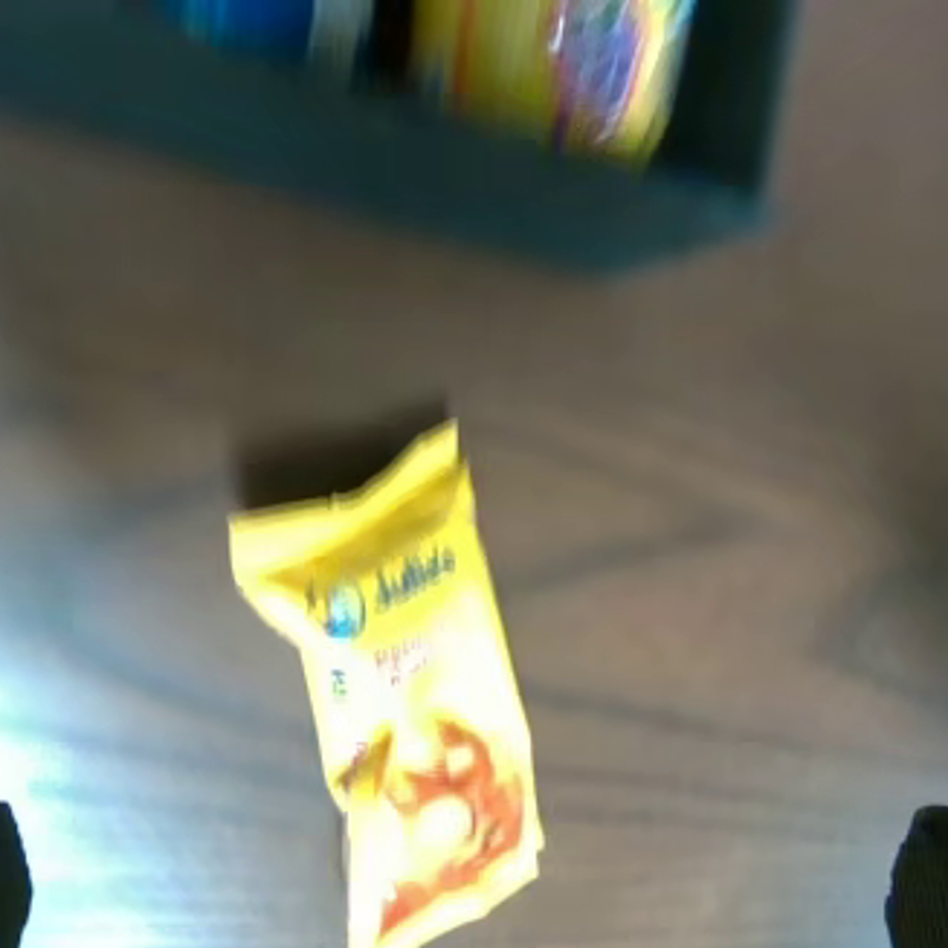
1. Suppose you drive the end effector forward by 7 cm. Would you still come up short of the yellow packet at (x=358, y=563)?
yep
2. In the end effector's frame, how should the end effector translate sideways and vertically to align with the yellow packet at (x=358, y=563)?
2.1 cm left; 3.0 cm down
